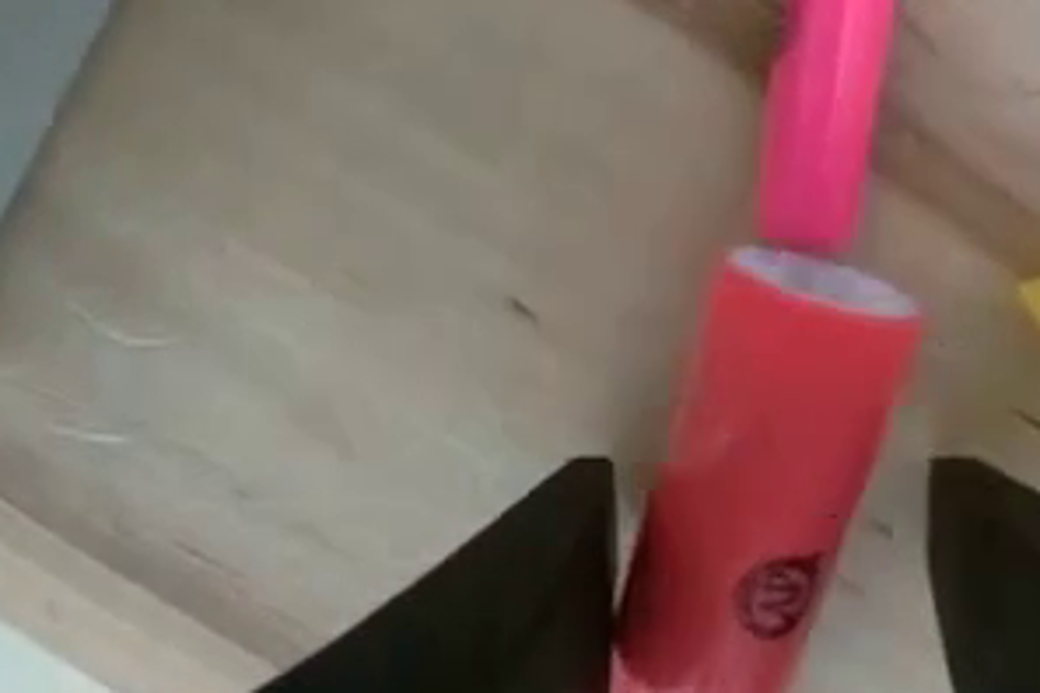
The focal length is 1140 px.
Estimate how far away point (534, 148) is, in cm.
10.4
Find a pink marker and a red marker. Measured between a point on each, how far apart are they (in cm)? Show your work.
Pink marker: at (828, 75), depth ~ 9.4 cm
Red marker: at (814, 327), depth ~ 8.9 cm
Gap across the image ~ 2.1 cm
Depth gap = 9.4 - 8.9 = 0.5 cm
Total distance = sqrt(gap across the image**2 + depth gap**2) = sqrt(2.1**2 + 0.5**2) = 2.2 cm
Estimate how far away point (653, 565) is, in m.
0.10
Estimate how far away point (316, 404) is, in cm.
11.2
